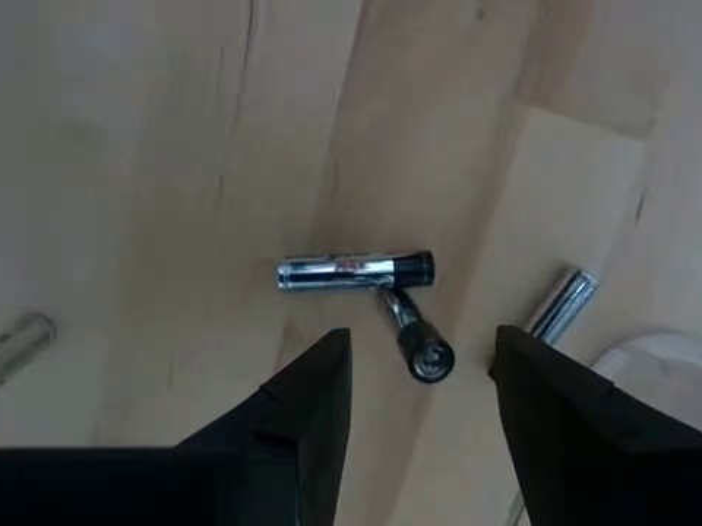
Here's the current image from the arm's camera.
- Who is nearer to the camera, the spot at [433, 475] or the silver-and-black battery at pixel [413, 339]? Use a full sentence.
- Looking at the spot at [433, 475] and the silver-and-black battery at pixel [413, 339], what sits nearer the lens is the silver-and-black battery at pixel [413, 339].
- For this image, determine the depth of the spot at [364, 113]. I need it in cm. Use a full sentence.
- The photo places the spot at [364, 113] at a depth of 13 centimeters.
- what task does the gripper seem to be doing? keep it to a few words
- probably picking up small metallic cylinders
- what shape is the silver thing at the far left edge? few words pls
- a cylinder
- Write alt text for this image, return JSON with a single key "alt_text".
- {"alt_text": "Wrist camera view of dark gripper fingers over a pale wooden surface with several shiny silver cylinders, some with black ends."}
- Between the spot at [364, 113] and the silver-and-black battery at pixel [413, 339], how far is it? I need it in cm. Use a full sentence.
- As the crow flies, the silver-and-black battery at pixel [413, 339] to the spot at [364, 113] is 6 centimeters.
